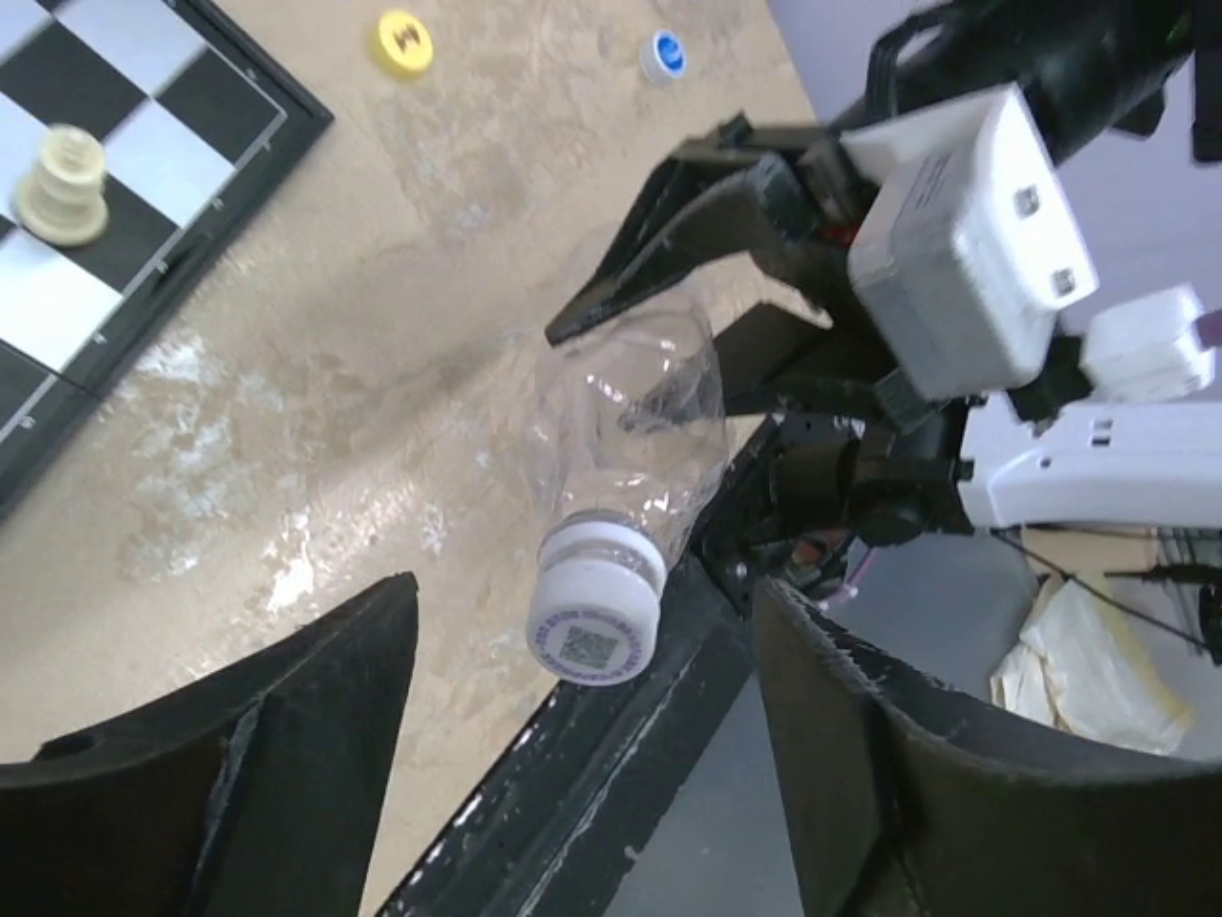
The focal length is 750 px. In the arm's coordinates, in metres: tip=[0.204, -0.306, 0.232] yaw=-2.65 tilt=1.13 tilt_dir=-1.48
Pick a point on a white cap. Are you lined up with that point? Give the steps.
White cap: at (596, 606)
Going straight down, the gripper lands at: (264, 574)
Gap right in the picture ≈ 0.012 m
Gap up in the picture ≈ -0.004 m
Picture right, in the arm's axes = (cos(yaw), sin(yaw)) = (cos(-2.65), sin(-2.65)) = (-0.882, -0.472)
Picture up, in the arm's axes = (-sin(yaw), cos(yaw)) = (0.472, -0.882)
Move = gap right · picture right + gap up · picture up = 0.012 · (-0.882, -0.472) + (-0.004) · (0.472, -0.882) = (-0.012, -0.002) m
Goal = tip + move = (0.204, -0.306) + (-0.012, -0.002) = (0.192, -0.308) m
Distance to move = √((-0.012)² + (-0.002)²) = 0.012 m
Lined up (within 0.02 m)? 0.012 < 0.02, so yes
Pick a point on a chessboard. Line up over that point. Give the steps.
Chessboard: at (201, 125)
Going straight down, the gripper lands at: (264, 574)
Gap right in the picture ≈ -0.042 m
Gap up in the picture ≈ 0.177 m
Picture right, in the arm's axes = (cos(yaw), sin(yaw)) = (cos(-2.65), sin(-2.65)) = (-0.882, -0.472)
Picture up, in the arm's axes = (-sin(yaw), cos(yaw)) = (0.472, -0.882)
Move = gap right · picture right + gap up · picture up = -0.042 · (-0.882, -0.472) + 0.177 · (0.472, -0.882) = (0.121, -0.136) m
Goal = tip + move = (0.204, -0.306) + (0.121, -0.136) = (0.325, -0.442) m
Distance to move = √(0.121² + (-0.136)²) = 0.182 m
Already lined up (within 0.02 m)? 0.182 ≥ 0.02, so no
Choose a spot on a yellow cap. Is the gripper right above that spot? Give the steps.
Yellow cap: at (401, 39)
Going straight down, the gripper lands at: (264, 574)
Gap right in the picture ≈ 0.041 m
Gap up in the picture ≈ 0.263 m
Picture right, in the arm's axes = (cos(yaw), sin(yaw)) = (cos(-2.65), sin(-2.65)) = (-0.882, -0.472)
Picture up, in the arm's axes = (-sin(yaw), cos(yaw)) = (0.472, -0.882)
Move = gap right · picture right + gap up · picture up = 0.041 · (-0.882, -0.472) + 0.263 · (0.472, -0.882) = (0.088, -0.251) m
Goal = tip + move = (0.204, -0.306) + (0.088, -0.251) = (0.292, -0.557) m
Distance to move = √(0.088² + (-0.251)²) = 0.266 m
Lined up (within 0.02 m)? 0.266 ≥ 0.02, so no
